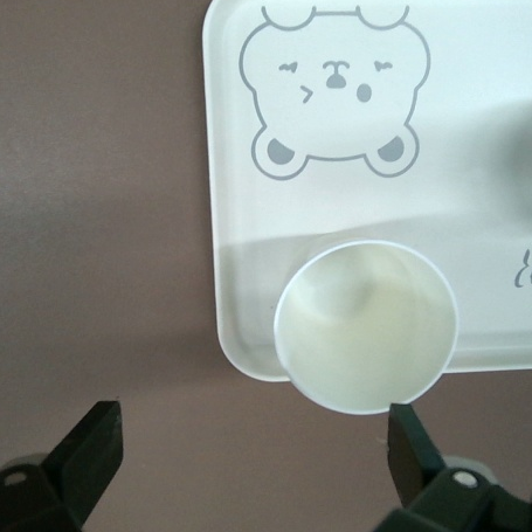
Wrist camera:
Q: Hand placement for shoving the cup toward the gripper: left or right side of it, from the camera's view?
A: right
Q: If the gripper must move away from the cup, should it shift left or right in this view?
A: left
